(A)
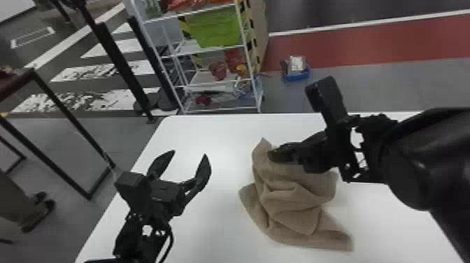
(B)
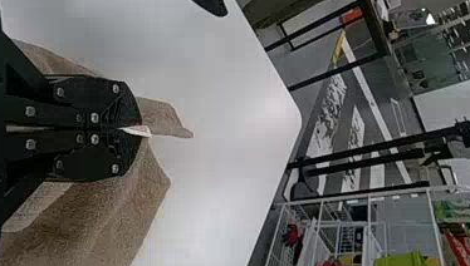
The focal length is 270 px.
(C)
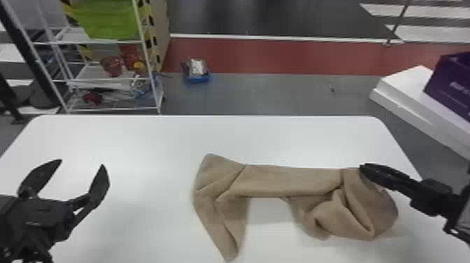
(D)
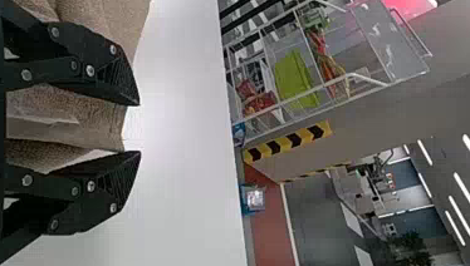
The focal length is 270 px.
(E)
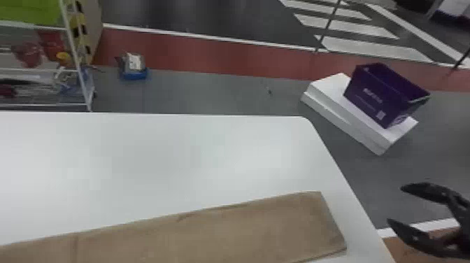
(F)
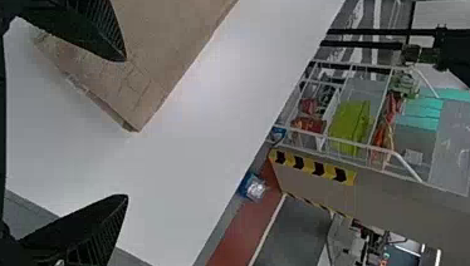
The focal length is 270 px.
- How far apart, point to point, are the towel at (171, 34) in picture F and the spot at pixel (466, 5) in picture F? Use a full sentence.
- The straight-line distance between the towel at (171, 34) in picture F and the spot at pixel (466, 5) in picture F is 12.65 m.
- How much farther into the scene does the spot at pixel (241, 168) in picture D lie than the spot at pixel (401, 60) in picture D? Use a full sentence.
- The spot at pixel (241, 168) in picture D sits deeper in the scene than the spot at pixel (401, 60) in picture D, by 0.80 m.
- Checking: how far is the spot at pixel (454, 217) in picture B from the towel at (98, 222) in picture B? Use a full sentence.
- The real-world distance between the spot at pixel (454, 217) in picture B and the towel at (98, 222) in picture B is approximately 1.53 m.
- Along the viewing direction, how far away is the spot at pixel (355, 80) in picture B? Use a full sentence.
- Along the camera's viewing axis, the spot at pixel (355, 80) in picture B is 4.67 m out.
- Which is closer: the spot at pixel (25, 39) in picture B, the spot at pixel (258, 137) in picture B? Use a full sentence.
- Comparing the spot at pixel (25, 39) in picture B with the spot at pixel (258, 137) in picture B, the nearer to the camera is the spot at pixel (25, 39) in picture B.
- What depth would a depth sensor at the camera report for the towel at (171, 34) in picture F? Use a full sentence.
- The towel at (171, 34) in picture F lies at roughly 0.39 m from the camera.
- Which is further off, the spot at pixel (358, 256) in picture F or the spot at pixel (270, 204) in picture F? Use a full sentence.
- Seen from the camera, of the spot at pixel (358, 256) in picture F and the spot at pixel (270, 204) in picture F the further one is the spot at pixel (358, 256) in picture F.
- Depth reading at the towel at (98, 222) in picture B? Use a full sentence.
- The distance between the lens and the towel at (98, 222) in picture B is 0.26 m.
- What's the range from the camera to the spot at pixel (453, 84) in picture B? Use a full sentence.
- Along the camera's viewing axis, the spot at pixel (453, 84) in picture B is 9.53 m out.
